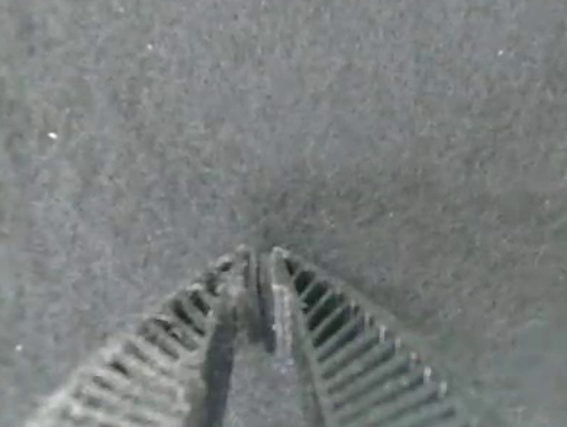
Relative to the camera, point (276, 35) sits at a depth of 0.12 meters.
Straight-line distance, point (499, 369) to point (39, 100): 0.11 meters.
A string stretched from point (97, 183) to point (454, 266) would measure 0.07 meters.
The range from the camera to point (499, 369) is 0.14 meters.
